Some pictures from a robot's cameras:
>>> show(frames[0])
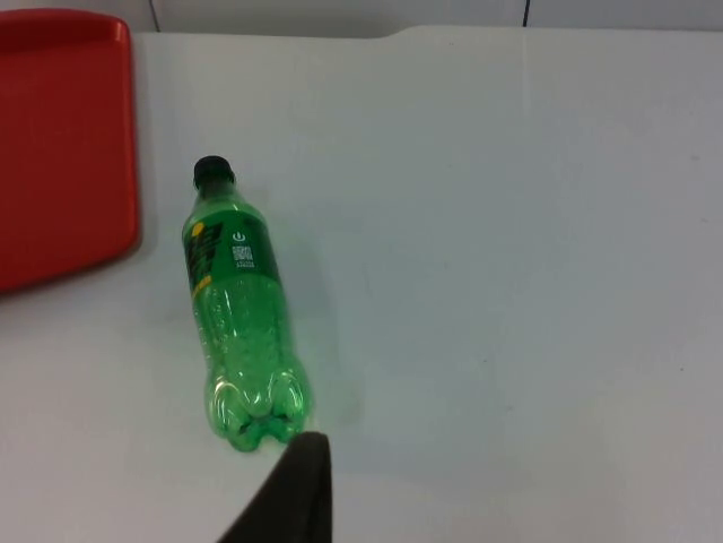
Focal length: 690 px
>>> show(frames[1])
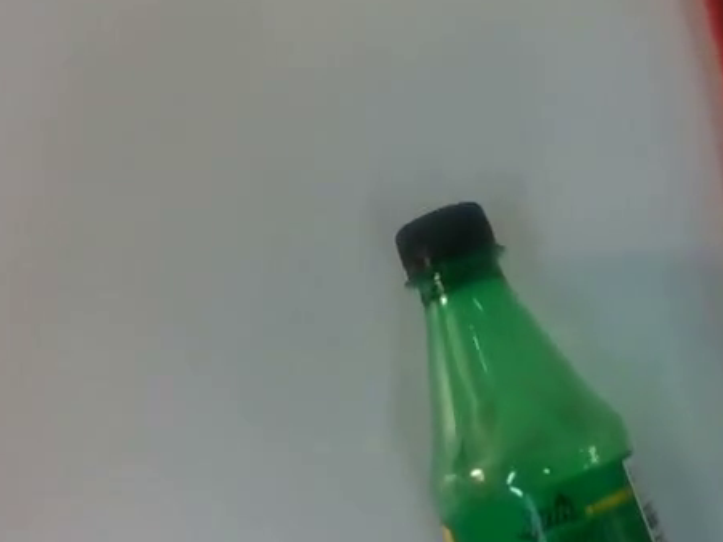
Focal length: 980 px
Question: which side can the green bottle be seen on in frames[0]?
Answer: left

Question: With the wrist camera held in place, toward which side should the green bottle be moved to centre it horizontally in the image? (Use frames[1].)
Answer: left

